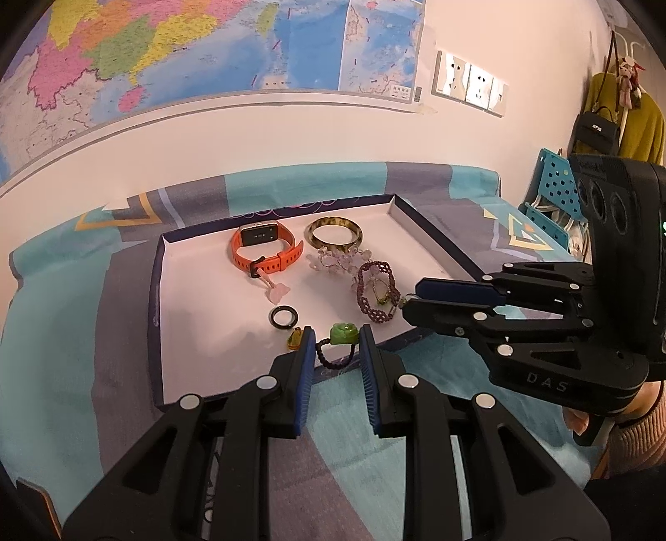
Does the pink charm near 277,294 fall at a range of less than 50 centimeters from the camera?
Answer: Yep
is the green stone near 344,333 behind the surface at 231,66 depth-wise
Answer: Nope
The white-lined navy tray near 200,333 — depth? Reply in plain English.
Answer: Measured from the camera, the white-lined navy tray near 200,333 is 18.1 centimeters away.
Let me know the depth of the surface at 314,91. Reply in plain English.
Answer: From the lens, the surface at 314,91 is about 28.4 centimeters away.
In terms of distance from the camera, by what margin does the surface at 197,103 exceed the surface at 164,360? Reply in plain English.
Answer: The range offset of the surface at 197,103 beyond the surface at 164,360 is 8.5 centimeters.
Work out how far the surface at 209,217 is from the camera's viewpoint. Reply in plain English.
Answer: The distance from the camera to the surface at 209,217 is 31.6 centimeters.
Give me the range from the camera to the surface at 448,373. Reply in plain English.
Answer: In camera coordinates, the surface at 448,373 has a depth of 18.0 centimeters.
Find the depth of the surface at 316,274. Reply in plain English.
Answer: The surface at 316,274 appears at a camera distance of 24.6 centimeters.
